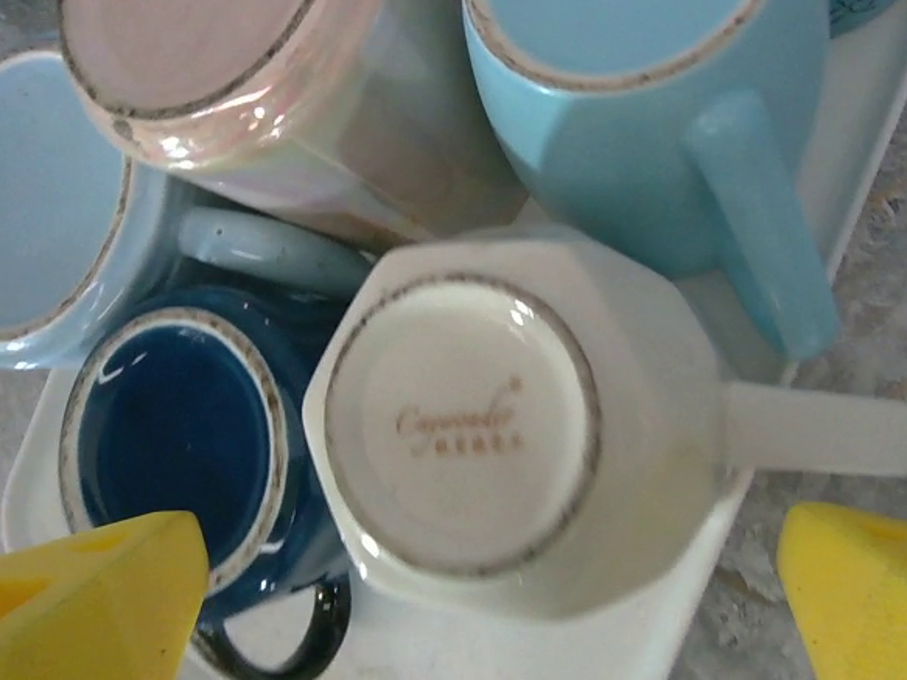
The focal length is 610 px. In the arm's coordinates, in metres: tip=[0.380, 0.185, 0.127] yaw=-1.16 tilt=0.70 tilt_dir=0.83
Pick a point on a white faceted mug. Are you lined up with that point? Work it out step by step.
White faceted mug: pixel (462, 424)
Spot straight below the gripper: (492, 537)
Error right in the picture ≈ -0.004 m
Error up in the picture ≈ 0.017 m
Picture right, in the arm's axes = (cos(yaw), sin(yaw)) = (cos(-1.16), sin(-1.16)) = (0.399, -0.917)
Picture up, in the arm's axes = (-sin(yaw), cos(yaw)) = (0.917, 0.399)
Move = error right · picture right + error up · picture up = -0.004 · (0.399, -0.917) + 0.017 · (0.917, 0.399) = (0.014, 0.010) m
Target = tip + move = (0.380, 0.185) + (0.014, 0.010) = (0.394, 0.195) m
Length of the move = √(0.014² + 0.010²) = 0.017 m
Lined up (within 0.02 m)? 0.017 < 0.02, so yes
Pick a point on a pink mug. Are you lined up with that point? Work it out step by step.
Pink mug: pixel (220, 41)
Spot straight below the gripper: (492, 537)
Error right in the picture ≈ -0.050 m
Error up in the picture ≈ 0.089 m
Picture right, in the arm's axes = (cos(yaw), sin(yaw)) = (cos(-1.16), sin(-1.16)) = (0.399, -0.917)
Picture up, in the arm's axes = (-sin(yaw), cos(yaw)) = (0.917, 0.399)
Move = error right · picture right + error up · picture up = -0.050 · (0.399, -0.917) + 0.089 · (0.917, 0.399) = (0.062, 0.081) m
Target = tip + move = (0.380, 0.185) + (0.062, 0.081) = (0.442, 0.266) m
Length of the move = √(0.062² + 0.081²) = 0.102 m
Lined up (within 0.02 m)? 0.102 ≥ 0.02, so no
